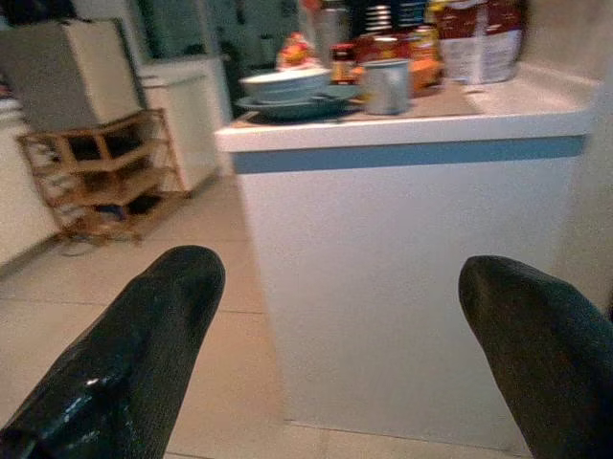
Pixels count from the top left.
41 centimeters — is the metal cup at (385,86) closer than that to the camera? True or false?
false

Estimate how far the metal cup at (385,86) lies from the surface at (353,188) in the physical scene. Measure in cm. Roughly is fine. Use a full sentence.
The direct distance between the surface at (353,188) and the metal cup at (385,86) works out to 17 centimeters.

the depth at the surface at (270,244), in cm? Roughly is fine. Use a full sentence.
From the viewpoint of this photo, the surface at (270,244) is 75 centimeters away.

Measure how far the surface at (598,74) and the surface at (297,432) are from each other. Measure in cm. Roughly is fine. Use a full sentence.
The surface at (598,74) and the surface at (297,432) are 94 centimeters apart.

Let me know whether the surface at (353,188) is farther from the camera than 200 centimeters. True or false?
false

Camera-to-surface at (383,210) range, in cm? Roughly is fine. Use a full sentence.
By my estimate, the surface at (383,210) is 67 centimeters from the camera.

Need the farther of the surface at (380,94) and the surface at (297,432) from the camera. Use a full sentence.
Of the surface at (380,94) and the surface at (297,432), the camera is farther from the surface at (297,432).

